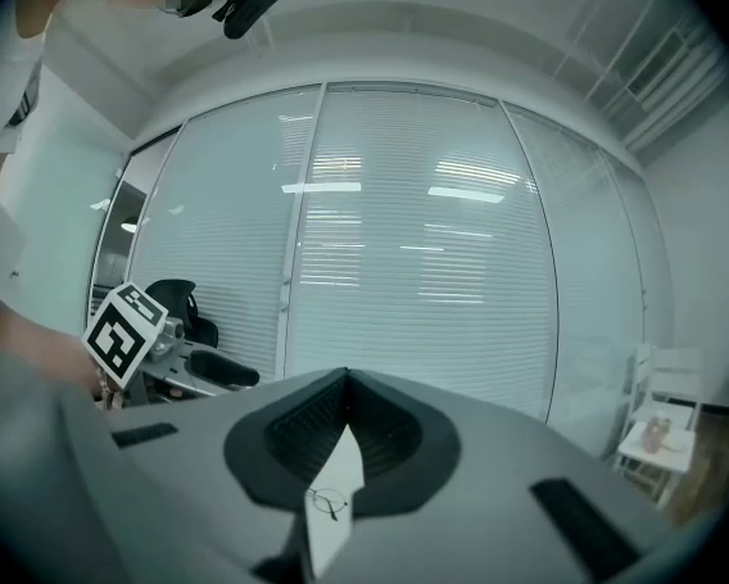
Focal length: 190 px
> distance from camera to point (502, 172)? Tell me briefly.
Looks like 69.6 cm.
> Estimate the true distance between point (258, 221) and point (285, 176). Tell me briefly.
roughly 23.6 cm
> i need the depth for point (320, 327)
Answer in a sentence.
It's 65.6 cm away.
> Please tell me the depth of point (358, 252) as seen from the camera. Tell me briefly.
About 68.2 cm.
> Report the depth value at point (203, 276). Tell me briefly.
68.6 cm.
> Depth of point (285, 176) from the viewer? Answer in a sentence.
Its depth is about 72.8 cm.
